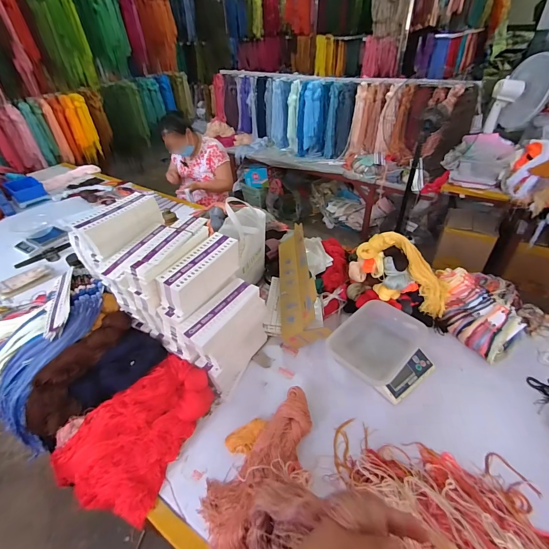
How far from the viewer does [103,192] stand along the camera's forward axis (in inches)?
79.49

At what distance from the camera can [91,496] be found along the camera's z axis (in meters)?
0.727

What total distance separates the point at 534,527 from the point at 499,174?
2.015 metres

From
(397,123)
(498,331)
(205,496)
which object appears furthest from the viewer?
(397,123)

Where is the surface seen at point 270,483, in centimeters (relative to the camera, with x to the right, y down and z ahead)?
(-0.8, 46.5, 68.4)

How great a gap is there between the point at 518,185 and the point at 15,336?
2.674 meters

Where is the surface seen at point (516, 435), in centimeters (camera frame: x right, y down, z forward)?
(65.9, 43.8, 84.0)

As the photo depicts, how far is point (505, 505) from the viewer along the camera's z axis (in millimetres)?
709

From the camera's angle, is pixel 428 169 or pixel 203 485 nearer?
pixel 203 485

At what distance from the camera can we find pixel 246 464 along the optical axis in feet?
2.539

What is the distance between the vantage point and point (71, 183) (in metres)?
2.154

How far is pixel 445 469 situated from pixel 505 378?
401 millimetres

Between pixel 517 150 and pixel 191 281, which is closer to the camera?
pixel 191 281

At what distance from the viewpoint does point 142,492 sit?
712 mm

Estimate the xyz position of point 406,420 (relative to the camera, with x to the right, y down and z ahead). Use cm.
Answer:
(37.2, 41.1, 86.9)

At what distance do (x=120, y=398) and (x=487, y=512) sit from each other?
36.61 inches

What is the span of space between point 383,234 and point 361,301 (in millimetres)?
244

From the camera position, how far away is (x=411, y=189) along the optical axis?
7.568 ft

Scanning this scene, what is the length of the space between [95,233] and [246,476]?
0.755 meters

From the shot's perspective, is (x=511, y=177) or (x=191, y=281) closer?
(x=191, y=281)

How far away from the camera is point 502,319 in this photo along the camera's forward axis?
1001 mm

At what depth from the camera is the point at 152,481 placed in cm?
73.8

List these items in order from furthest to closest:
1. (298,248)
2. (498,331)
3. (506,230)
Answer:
(506,230) > (298,248) > (498,331)
